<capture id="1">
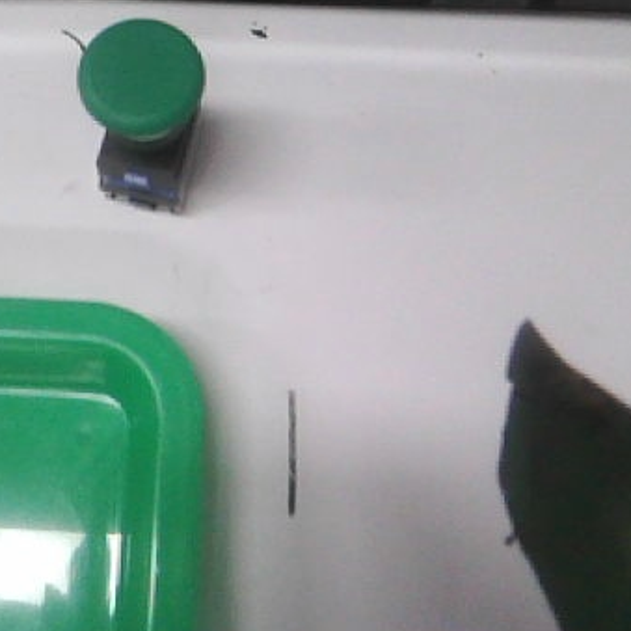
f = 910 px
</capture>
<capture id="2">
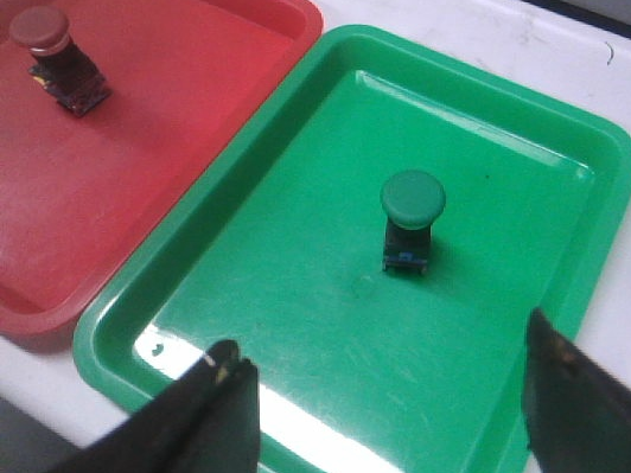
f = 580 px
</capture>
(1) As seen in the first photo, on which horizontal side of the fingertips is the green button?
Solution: left
